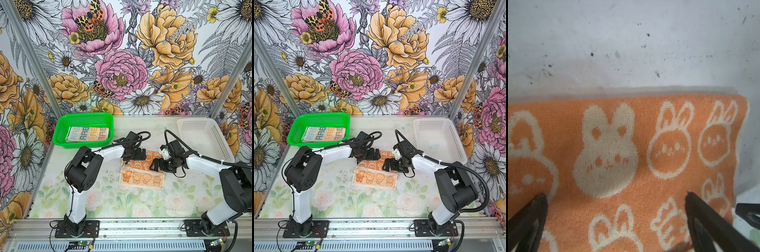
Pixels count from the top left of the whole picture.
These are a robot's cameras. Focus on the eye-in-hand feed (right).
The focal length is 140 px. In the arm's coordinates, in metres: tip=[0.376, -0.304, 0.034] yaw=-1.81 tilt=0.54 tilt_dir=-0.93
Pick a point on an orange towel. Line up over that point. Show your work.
Orange towel: pixel (605, 152)
Spot straight below the gripper: (608, 190)
Error right in the image ≈ -0.003 m
Error up in the image ≈ 0.028 m
Image right, in the arm's axes = (cos(yaw), sin(yaw)) = (cos(-1.81), sin(-1.81)) = (-0.237, -0.972)
Image up, in the arm's axes = (-sin(yaw), cos(yaw)) = (0.972, -0.237)
Move = error right * image right + error up * image up = -0.003 * (-0.237, -0.972) + 0.028 * (0.972, -0.237) = (0.028, -0.004) m
New position = tip + move = (0.376, -0.304) + (0.028, -0.004) = (0.404, -0.308) m
Distance to move = sqrt(0.028^2 + (-0.004)^2) = 0.028 m
Lined up before moving (within 0.02 m)? 0.028 >= 0.02, so no
